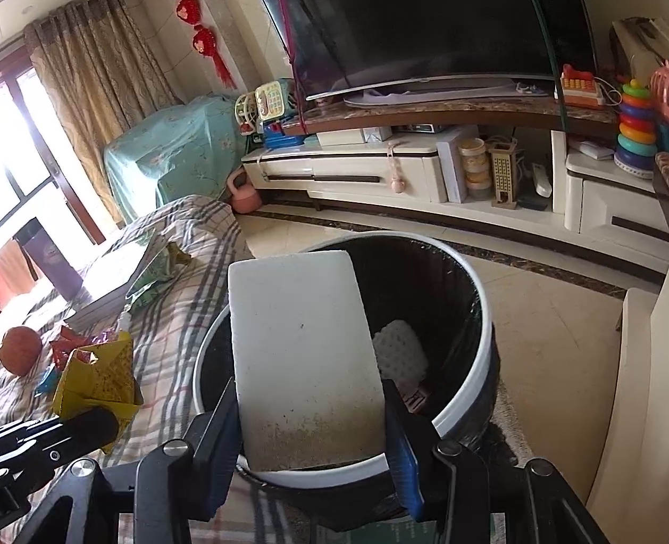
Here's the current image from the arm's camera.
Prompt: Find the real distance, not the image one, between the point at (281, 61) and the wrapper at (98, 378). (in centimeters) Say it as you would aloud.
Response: one hundred eighty-nine centimetres

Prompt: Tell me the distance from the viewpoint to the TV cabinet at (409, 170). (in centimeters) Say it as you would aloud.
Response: one hundred five centimetres

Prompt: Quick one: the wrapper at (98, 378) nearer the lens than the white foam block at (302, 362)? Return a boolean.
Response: false

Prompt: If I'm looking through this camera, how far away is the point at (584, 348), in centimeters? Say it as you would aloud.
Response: fifty-nine centimetres

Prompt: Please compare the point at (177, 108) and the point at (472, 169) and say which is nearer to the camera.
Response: the point at (472, 169)

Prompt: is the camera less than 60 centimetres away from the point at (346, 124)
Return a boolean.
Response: false

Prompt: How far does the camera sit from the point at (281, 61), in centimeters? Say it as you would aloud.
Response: one hundred fifty-four centimetres

